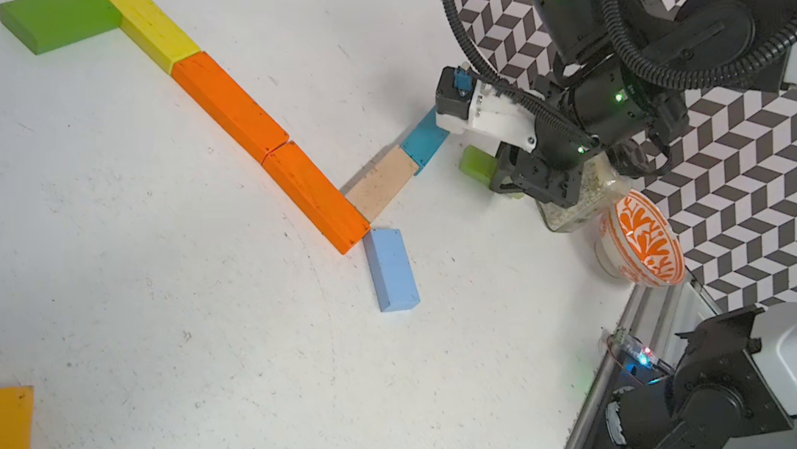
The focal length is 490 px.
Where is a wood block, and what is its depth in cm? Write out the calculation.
Location: (288, 165)
Edge pixels: (274, 150), (357, 241)
Size in pixels = √((357 − 274)² + (241 − 150)²) = 123 px
Real size ≈ 8.9 cm
Depth = focal length × real size ÷ size in pixels = 490 × 8.9 ÷ 123 = 35.5 cm
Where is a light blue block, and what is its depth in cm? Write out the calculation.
Location: (391, 269)
Edge pixels: (380, 229), (402, 310)
Size in pixels = √((402 − 380)² + (310 − 229)²) = 84 px
Real size ≈ 6.2 cm
Depth = focal length × real size ÷ size in pixels = 490 × 6.2 ÷ 84 = 36.2 cm
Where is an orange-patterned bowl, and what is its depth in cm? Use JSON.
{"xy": [626, 245], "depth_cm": 51.4}
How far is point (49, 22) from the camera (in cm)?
31.7
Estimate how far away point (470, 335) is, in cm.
41.0
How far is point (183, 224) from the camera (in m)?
0.318
